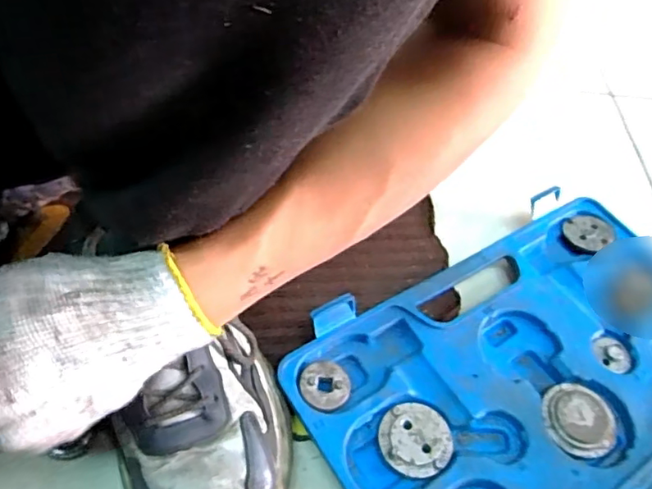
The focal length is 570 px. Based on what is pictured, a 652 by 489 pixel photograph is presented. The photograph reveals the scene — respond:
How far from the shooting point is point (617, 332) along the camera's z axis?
1.522ft

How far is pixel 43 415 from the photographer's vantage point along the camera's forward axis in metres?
0.240

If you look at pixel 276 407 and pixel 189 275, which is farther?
pixel 276 407

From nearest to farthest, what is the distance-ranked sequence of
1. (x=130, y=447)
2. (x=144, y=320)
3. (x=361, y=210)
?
(x=144, y=320) → (x=361, y=210) → (x=130, y=447)

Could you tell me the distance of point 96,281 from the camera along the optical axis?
0.253 m

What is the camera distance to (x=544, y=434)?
1.281 feet

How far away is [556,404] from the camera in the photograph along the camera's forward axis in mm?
404

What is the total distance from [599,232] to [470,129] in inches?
11.43

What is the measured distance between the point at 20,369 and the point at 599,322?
41.2cm

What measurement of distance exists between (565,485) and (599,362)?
107 millimetres

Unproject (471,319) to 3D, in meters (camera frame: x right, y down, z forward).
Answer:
(0.113, 0.059, 0.442)

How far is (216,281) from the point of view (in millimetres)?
266

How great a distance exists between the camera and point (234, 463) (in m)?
0.334

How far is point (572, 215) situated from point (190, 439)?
0.383 meters

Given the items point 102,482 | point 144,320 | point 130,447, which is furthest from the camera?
point 102,482

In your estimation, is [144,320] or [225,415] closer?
[144,320]

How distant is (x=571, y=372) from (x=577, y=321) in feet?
0.169

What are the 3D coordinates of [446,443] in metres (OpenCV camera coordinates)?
(0.082, 0.135, 0.383)

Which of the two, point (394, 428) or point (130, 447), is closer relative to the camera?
point (130, 447)

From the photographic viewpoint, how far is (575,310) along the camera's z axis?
461 millimetres

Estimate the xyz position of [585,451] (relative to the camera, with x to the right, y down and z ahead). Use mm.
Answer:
(177, 141, 383)

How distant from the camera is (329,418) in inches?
15.00

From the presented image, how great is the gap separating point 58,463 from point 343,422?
18.9cm
